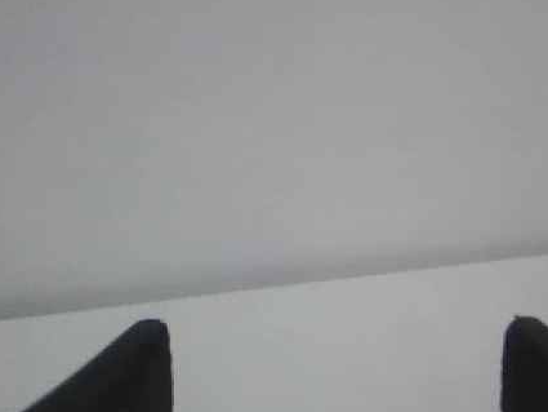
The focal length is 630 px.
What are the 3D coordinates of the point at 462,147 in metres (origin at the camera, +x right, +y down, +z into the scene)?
(0.128, -0.040, 0.424)

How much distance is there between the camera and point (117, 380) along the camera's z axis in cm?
9.4

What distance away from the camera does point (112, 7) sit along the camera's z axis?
35.5 centimetres

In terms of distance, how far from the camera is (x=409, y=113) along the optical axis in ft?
1.33

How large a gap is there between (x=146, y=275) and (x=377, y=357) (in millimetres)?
169

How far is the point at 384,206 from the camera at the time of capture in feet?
1.45

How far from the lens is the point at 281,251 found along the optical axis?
1.482 ft

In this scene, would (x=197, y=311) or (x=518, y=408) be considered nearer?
(x=518, y=408)

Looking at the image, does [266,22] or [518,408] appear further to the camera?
[266,22]

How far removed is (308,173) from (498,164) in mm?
135

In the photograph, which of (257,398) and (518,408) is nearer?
(518,408)

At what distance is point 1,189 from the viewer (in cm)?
40.3

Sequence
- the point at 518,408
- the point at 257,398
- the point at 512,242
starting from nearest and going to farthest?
the point at 518,408, the point at 257,398, the point at 512,242

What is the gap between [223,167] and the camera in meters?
0.41

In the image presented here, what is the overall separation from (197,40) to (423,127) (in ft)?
0.51

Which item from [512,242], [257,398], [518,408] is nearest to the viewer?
[518,408]

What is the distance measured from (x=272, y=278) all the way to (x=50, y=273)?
0.489 feet

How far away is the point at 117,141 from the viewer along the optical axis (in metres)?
0.40

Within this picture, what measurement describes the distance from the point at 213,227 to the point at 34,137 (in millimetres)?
123

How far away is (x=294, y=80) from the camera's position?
386mm

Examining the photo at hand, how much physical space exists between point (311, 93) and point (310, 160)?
0.05 m

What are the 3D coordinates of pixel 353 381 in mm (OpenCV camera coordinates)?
(46, 102, 367)

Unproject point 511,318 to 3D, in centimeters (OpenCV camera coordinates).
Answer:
(15.4, 7.3, 40.3)
